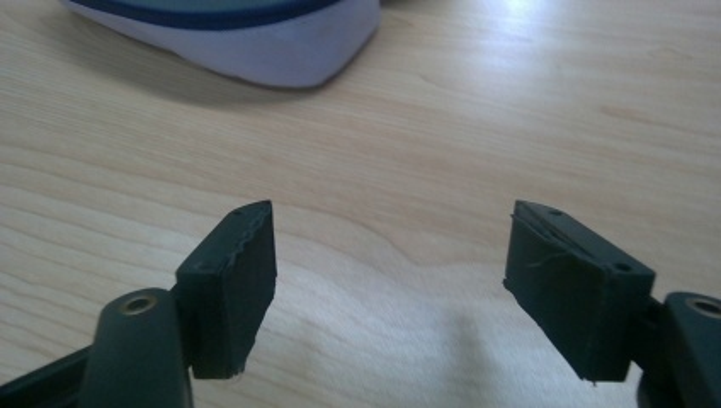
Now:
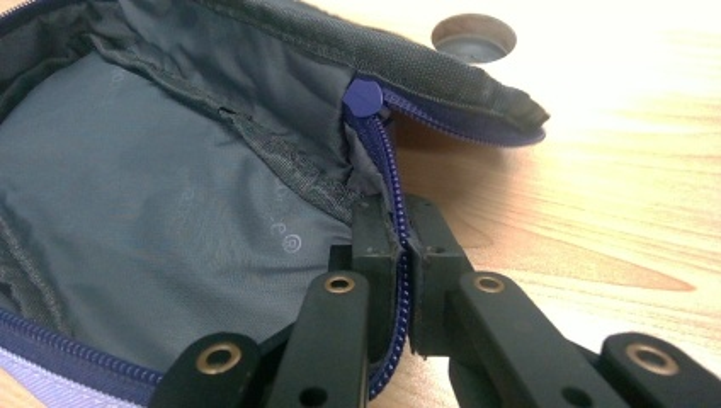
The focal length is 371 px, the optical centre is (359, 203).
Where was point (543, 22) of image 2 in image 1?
out of view
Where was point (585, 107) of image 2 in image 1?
out of view
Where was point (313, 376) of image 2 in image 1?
on the gripper
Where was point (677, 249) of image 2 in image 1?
[528, 26]
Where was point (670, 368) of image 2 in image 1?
on the gripper
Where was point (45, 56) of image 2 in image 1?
out of view
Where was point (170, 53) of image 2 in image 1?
out of view
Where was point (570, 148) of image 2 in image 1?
out of view
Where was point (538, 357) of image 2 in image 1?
on the gripper
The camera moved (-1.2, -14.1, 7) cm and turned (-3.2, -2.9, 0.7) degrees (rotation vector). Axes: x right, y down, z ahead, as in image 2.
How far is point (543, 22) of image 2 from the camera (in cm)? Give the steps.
Same point in image 1: out of view, so can't triangulate
Depth by eye ≈ 22.5 cm
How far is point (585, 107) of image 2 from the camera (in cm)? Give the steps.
Same point in image 1: out of view, so can't triangulate
Depth by eye ≈ 18.7 cm
